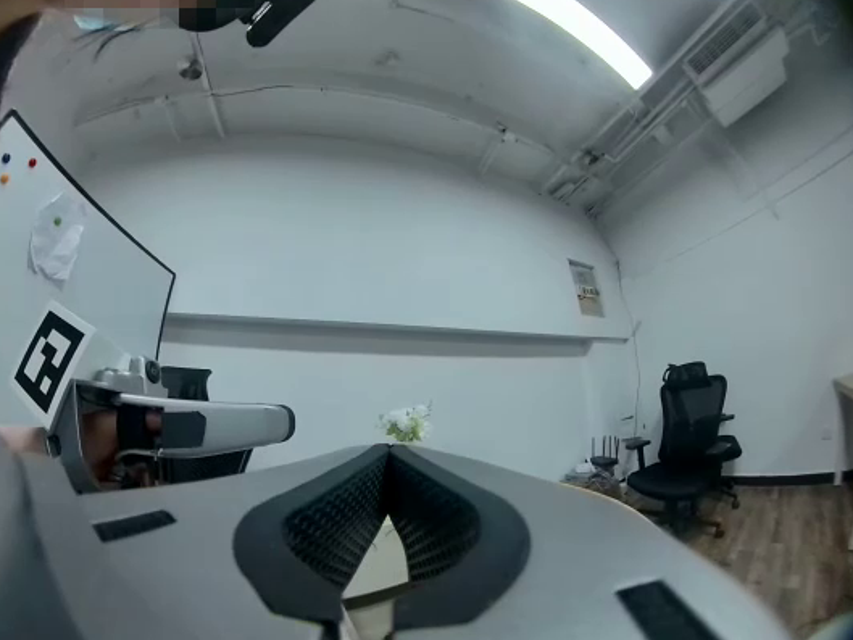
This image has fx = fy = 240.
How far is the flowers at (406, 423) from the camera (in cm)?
70.5
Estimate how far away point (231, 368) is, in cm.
121.6
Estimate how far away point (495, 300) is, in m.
1.597
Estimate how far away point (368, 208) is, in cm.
155.4
